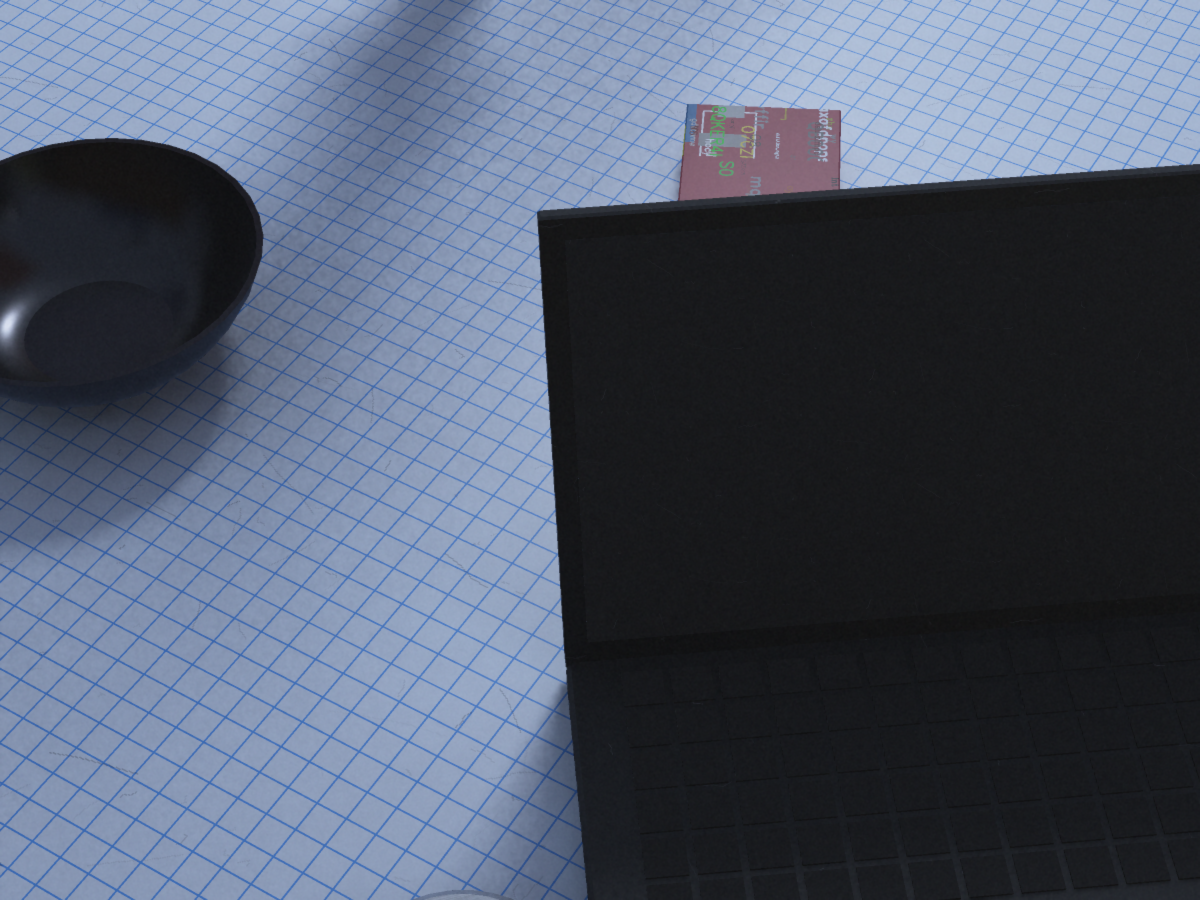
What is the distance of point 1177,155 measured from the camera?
1054mm

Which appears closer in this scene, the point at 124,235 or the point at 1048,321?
the point at 1048,321

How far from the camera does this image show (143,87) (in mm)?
1103

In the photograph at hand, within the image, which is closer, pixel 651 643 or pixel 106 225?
pixel 651 643

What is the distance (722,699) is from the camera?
2.695 feet

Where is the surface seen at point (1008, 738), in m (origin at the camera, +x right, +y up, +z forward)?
(0.154, -0.109, 0.806)

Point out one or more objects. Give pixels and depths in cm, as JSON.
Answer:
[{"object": "bowl", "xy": [116, 267], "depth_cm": 100.2}]

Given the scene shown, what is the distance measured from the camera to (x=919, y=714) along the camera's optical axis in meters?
0.815

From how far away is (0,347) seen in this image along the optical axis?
966 millimetres

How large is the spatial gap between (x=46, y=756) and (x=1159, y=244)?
1.510 ft

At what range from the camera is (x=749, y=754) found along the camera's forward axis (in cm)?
80.3

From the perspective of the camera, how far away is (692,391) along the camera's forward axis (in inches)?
30.82

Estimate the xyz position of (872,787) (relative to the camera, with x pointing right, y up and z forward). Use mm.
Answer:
(101, -125, 792)

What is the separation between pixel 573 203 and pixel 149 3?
28.5cm

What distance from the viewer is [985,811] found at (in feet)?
2.573

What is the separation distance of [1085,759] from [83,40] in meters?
0.653

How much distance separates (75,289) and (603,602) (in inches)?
12.93

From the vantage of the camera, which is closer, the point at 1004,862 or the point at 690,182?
the point at 1004,862
